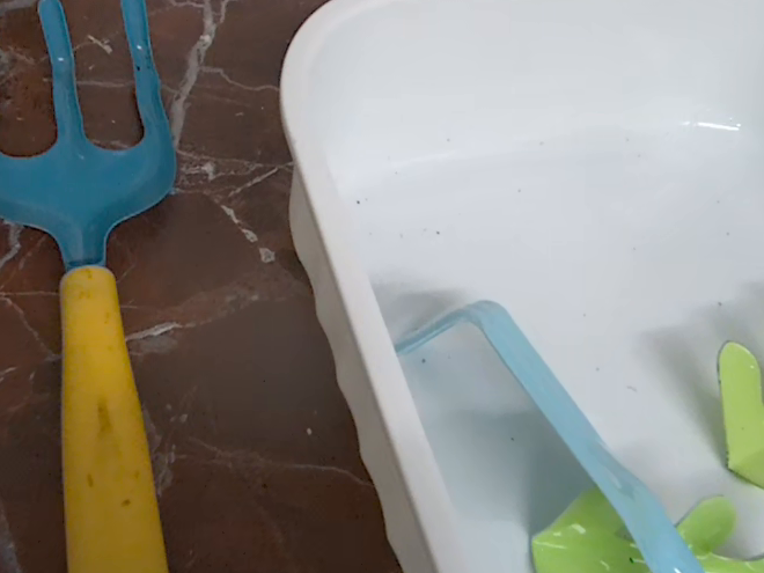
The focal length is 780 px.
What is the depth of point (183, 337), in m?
0.252
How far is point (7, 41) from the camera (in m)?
0.307
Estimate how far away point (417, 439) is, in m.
0.168
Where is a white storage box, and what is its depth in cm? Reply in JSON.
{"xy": [671, 148], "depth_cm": 33.0}
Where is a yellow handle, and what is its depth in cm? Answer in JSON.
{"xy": [116, 544], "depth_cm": 19.4}
